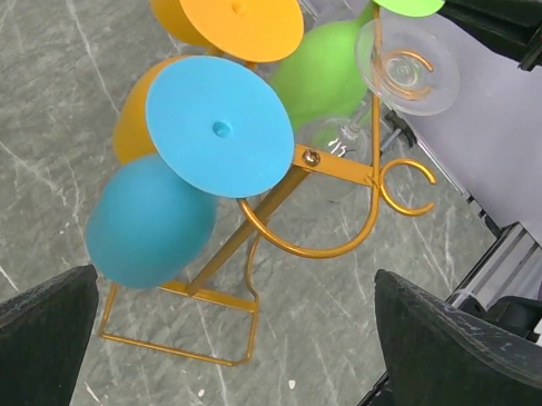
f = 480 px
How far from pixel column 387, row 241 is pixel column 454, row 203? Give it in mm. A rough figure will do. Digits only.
162
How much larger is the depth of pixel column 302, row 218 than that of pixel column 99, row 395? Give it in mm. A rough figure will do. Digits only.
181
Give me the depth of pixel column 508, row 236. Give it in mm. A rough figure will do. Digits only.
782
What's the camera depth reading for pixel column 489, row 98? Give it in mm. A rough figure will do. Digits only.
728
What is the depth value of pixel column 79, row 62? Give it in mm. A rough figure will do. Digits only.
599
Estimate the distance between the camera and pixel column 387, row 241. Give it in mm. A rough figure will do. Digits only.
680
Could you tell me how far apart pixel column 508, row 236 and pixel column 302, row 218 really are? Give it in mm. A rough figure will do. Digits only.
370
